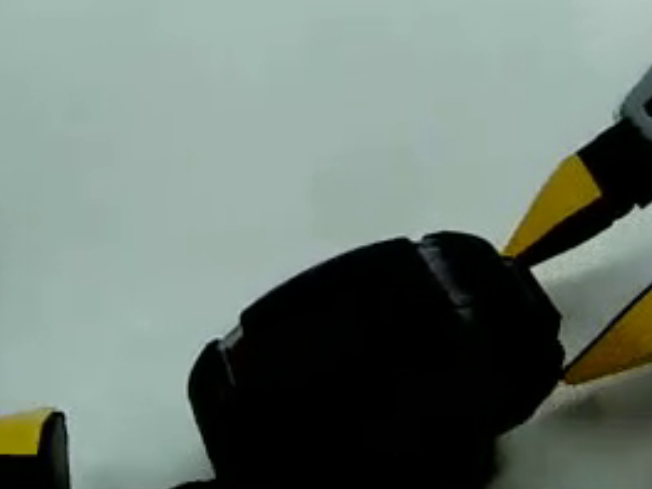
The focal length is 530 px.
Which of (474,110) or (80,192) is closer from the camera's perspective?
(80,192)

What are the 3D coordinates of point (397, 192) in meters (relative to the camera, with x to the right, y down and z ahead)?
(0.032, -0.023, 0.232)

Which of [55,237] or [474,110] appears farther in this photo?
[474,110]

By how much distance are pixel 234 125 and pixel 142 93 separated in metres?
0.053

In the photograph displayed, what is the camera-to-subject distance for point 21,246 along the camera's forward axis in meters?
0.183

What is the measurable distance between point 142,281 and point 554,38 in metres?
0.353

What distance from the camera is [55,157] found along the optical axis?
0.213m

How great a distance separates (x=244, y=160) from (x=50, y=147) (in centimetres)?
9.2

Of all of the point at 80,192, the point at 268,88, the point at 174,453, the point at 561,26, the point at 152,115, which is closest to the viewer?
the point at 174,453

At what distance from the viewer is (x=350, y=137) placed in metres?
0.251

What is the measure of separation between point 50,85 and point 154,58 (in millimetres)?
61

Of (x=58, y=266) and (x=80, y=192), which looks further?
(x=80, y=192)

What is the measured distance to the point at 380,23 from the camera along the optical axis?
0.327 meters

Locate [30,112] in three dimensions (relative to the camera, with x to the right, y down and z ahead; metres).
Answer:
(-0.148, -0.058, 0.227)

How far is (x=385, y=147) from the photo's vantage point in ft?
0.818

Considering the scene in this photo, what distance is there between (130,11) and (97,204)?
15.9 centimetres

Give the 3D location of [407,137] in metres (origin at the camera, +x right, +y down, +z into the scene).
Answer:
(0.041, -0.053, 0.257)

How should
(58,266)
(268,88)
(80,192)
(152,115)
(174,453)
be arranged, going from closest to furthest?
(174,453) < (58,266) < (80,192) < (152,115) < (268,88)

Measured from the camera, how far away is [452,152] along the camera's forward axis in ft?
0.837

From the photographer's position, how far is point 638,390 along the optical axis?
0.599ft

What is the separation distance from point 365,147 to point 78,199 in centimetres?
13.4

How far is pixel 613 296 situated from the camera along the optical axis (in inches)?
8.34

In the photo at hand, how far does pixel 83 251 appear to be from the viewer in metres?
0.188
